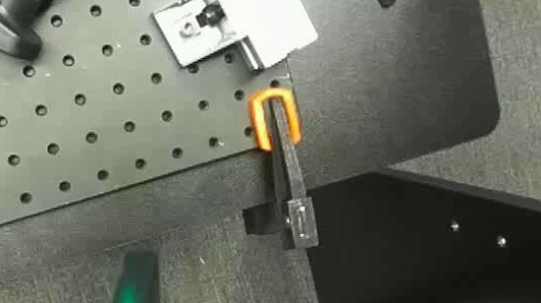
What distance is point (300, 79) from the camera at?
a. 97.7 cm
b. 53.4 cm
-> b
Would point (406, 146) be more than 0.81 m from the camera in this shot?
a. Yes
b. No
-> b
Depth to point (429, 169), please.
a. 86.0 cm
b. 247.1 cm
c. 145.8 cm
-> c
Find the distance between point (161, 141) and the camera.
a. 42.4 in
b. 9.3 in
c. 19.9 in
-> c
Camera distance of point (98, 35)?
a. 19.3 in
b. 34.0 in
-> a
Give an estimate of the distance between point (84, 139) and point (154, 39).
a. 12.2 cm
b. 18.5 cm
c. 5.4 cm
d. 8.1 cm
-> d
